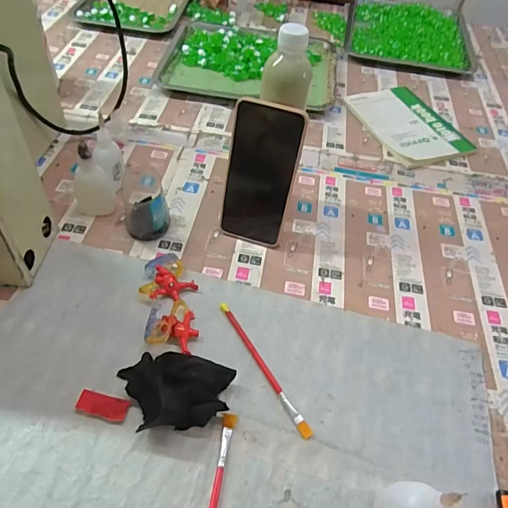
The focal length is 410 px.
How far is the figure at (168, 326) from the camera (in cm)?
40.9
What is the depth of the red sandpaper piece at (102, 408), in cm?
36.0
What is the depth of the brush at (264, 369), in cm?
40.0
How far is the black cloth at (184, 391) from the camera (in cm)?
36.4
